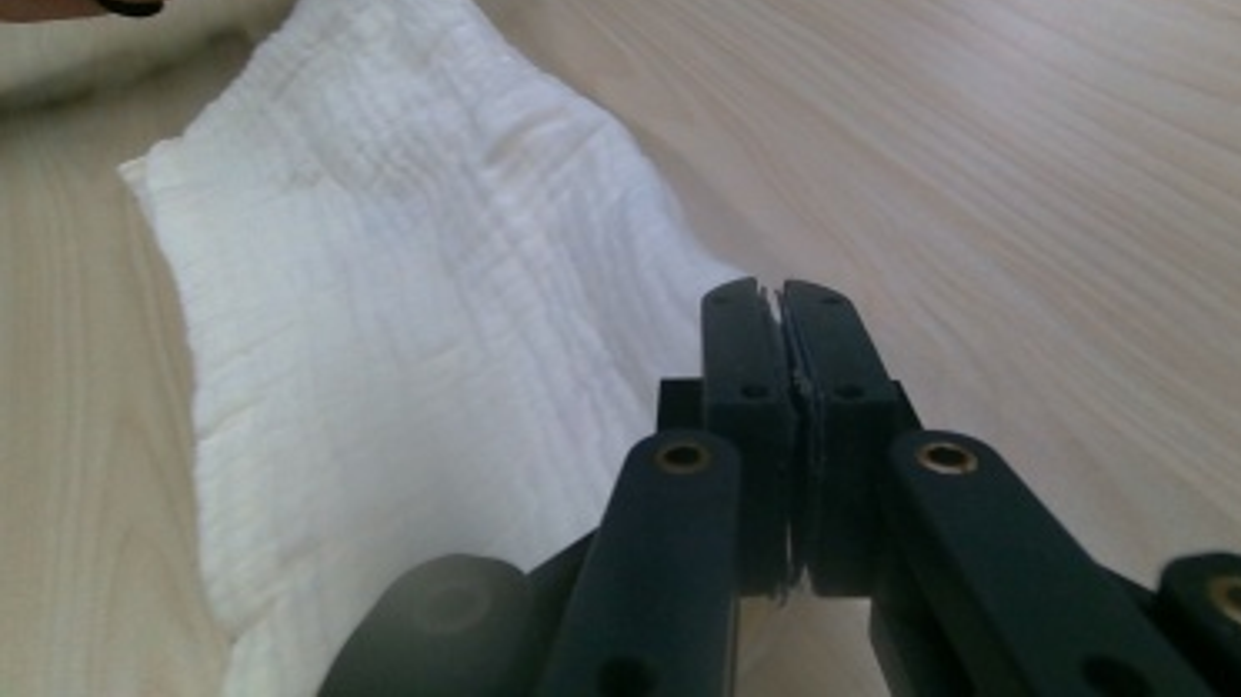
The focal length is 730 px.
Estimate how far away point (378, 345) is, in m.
0.193
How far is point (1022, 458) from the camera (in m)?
0.148
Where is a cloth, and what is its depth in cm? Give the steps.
Location: (445, 271)
Edge pixels: (201, 501), (598, 110)
Span in pixels = √((598 − 201)² + (501 − 110)²) = 557 px
Actual span ≈ 14.6 cm
Depth = focal length × actual span / span in pixels = 730 × 14.6 / 557 = 19.1 cm
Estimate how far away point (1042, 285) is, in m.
0.172
